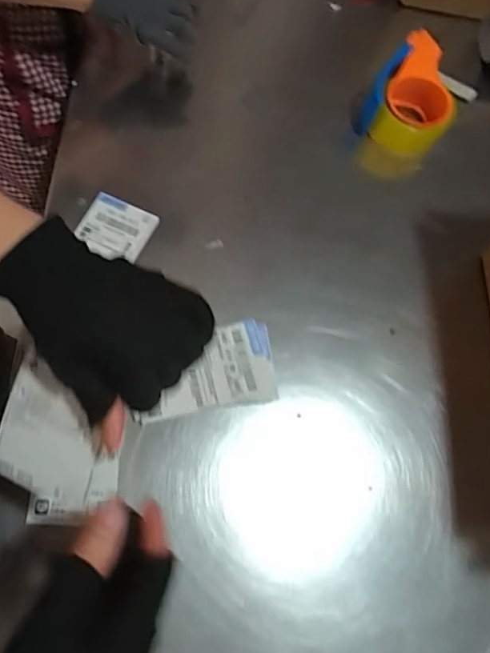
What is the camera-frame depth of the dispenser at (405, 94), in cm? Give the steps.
Edge pixels: (434, 39), (361, 137)
True size parallel to the image plane ≈ 15.8 cm
Apparent size = √((434 − 361)² + (137 − 39)²) = 122 px
Focal length ≈ 490 px
Depth = focal length × true size / apparent size = 490 × 15.8 / 122 = 63.5 cm
